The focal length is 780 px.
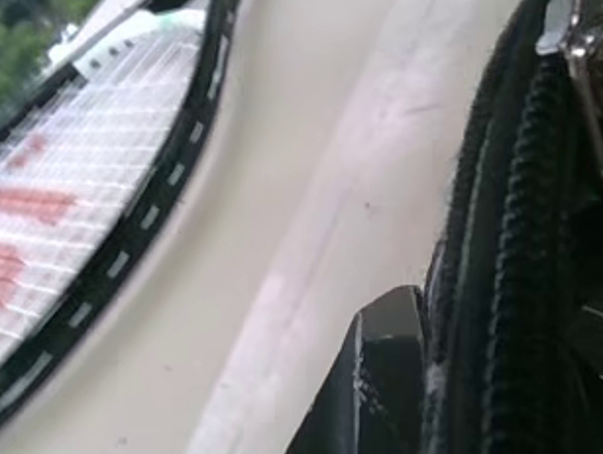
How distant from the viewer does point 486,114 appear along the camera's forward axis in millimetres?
67

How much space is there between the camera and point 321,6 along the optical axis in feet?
1.27

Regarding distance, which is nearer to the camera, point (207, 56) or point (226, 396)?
point (226, 396)

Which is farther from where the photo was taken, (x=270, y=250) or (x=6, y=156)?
(x=6, y=156)

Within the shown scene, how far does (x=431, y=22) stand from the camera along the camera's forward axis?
0.32m

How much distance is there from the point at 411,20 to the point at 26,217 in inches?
8.22

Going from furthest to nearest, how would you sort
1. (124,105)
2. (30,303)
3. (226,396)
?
(124,105) > (30,303) > (226,396)

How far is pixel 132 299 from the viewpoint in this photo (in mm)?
316

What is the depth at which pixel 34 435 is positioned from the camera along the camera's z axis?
29.4 cm

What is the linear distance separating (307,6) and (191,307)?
0.18 m

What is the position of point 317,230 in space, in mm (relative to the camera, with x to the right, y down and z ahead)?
(6, 2, 276)

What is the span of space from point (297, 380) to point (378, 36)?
0.17 metres

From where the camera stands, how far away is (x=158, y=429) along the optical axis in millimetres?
257

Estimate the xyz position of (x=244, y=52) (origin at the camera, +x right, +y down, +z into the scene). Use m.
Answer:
(-0.028, -0.089, 0.405)

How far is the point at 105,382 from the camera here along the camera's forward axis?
0.29 meters

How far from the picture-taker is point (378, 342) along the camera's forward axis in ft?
0.24

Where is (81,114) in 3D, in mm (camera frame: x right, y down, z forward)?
(-118, -60, 434)

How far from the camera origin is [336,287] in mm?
251

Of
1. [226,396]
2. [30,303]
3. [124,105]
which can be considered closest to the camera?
[226,396]

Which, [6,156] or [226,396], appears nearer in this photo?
[226,396]

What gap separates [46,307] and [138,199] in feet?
0.18

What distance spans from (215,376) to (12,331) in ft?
0.39

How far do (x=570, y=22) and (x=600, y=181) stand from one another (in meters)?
0.01
